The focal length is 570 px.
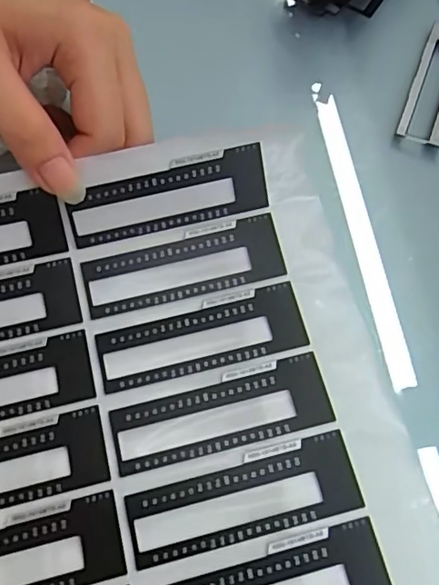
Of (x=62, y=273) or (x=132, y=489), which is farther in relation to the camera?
(x=62, y=273)

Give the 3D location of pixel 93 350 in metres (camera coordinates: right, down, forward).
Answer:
(-0.053, 0.024, 0.237)

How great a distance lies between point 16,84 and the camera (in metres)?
0.21

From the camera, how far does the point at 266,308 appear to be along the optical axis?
0.24 m

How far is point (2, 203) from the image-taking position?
0.23 meters

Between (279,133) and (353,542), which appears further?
(279,133)

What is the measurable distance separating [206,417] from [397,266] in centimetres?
12.5

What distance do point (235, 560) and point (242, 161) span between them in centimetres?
15.8

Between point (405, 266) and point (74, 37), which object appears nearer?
point (74, 37)

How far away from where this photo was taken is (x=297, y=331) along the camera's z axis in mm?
242

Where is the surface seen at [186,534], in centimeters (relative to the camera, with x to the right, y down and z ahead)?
(-1.2, 8.9, 21.4)

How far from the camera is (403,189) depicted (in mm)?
294

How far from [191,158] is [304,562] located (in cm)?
16.2

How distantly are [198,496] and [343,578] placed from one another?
0.192 feet

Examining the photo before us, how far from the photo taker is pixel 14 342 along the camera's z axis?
0.23 metres

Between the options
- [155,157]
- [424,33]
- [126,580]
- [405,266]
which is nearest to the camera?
[126,580]

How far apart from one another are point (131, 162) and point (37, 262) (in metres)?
0.06

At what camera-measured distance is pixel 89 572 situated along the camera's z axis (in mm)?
207

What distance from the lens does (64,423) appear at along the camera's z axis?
0.741ft

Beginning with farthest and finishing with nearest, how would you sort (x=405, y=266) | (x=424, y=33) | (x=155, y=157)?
(x=424, y=33), (x=405, y=266), (x=155, y=157)

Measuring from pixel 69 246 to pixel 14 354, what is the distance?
0.05 metres

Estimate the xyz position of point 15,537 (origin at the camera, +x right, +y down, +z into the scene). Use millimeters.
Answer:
(-75, 89, 210)

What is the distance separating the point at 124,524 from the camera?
0.21 metres
